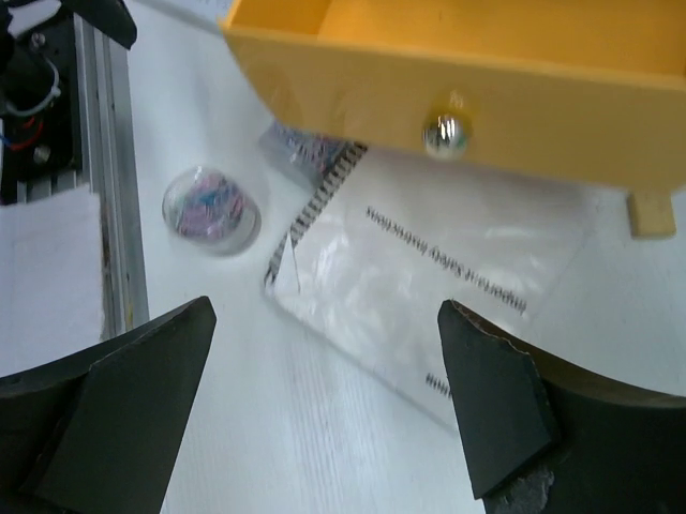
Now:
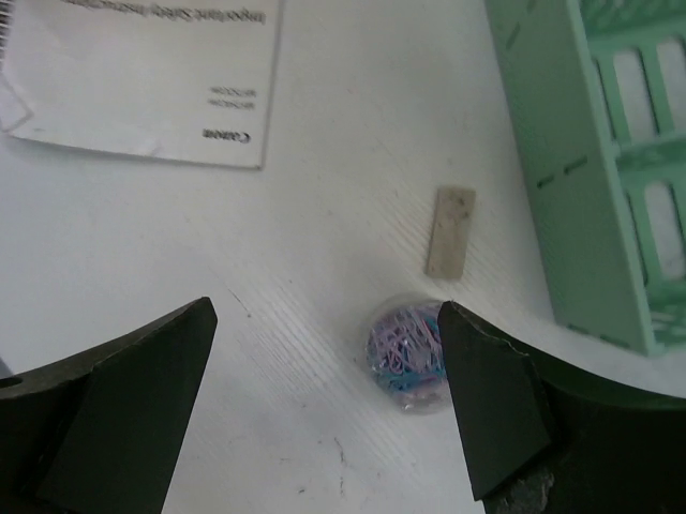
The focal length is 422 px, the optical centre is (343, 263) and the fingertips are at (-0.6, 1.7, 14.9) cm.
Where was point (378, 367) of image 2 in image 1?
out of view
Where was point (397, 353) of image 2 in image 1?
out of view
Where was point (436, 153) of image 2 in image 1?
out of view
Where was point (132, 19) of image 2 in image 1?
[410, 250]
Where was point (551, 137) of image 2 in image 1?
out of view
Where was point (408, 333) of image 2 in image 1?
out of view
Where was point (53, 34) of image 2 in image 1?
[344, 234]
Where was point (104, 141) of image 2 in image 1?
[342, 340]
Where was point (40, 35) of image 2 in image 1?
[333, 231]
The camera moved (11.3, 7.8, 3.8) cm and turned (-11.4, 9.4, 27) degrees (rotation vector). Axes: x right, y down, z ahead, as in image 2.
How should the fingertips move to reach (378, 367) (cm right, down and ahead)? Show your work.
In image 1: out of view, so can't triangulate
Depth ≈ 20.9 cm
Right of the camera = (x − centre x) × depth / focal length = (378 − 343) × 20.9 / 422 = 1.7 cm
Down from the camera = (y − centre y) × depth / focal length = (367 − 263) × 20.9 / 422 = 5.2 cm
From the fingertips = (right, down, depth) − fingertips = (1.7, 5.2, 20.9) − (-0.6, 1.7, 14.9) = (2.3, 3.5, 6.0) cm
Between the fingers? no
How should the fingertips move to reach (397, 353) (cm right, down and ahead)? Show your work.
In image 1: out of view, so can't triangulate
Depth ≈ 20.4 cm
Right of the camera = (x − centre x) × depth / focal length = (397 − 343) × 20.4 / 422 = 2.6 cm
Down from the camera = (y − centre y) × depth / focal length = (353 − 263) × 20.4 / 422 = 4.4 cm
From the fingertips = (right, down, depth) − fingertips = (2.6, 4.4, 20.4) − (-0.6, 1.7, 14.9) = (3.2, 2.7, 5.5) cm
Between the fingers? no
